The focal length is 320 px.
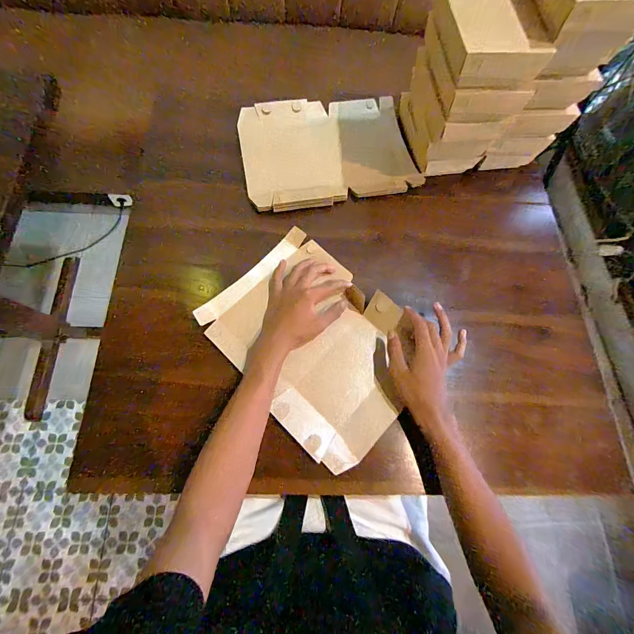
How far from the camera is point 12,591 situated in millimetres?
1016

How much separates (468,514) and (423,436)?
0.100m

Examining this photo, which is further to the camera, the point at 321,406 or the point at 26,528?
the point at 26,528

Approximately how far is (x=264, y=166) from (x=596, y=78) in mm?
508

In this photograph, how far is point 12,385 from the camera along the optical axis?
1237 millimetres

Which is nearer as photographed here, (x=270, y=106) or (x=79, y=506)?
(x=270, y=106)

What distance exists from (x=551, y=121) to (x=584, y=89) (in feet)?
0.170

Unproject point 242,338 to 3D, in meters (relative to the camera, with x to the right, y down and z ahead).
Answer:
(-0.120, 0.033, 0.509)

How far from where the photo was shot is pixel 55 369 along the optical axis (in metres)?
1.165

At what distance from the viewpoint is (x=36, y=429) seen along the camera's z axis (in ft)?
3.769

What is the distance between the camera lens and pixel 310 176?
58.2cm

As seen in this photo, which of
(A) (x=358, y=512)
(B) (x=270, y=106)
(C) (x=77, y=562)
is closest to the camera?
(A) (x=358, y=512)

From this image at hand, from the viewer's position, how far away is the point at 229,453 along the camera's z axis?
1.238ft

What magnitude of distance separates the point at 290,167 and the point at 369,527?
602mm

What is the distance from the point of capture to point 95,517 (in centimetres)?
107.3

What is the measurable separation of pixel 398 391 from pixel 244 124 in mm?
580

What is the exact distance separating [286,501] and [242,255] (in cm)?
39.8

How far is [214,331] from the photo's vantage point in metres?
0.501

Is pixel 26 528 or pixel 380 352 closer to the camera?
pixel 380 352

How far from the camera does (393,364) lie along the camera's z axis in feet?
1.604

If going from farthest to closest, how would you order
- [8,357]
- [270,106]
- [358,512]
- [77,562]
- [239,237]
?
1. [8,357]
2. [77,562]
3. [270,106]
4. [239,237]
5. [358,512]

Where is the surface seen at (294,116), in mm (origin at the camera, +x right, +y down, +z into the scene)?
(-47, -403, 625)

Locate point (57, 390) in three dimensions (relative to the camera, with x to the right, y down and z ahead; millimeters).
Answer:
(-965, 271, 1173)
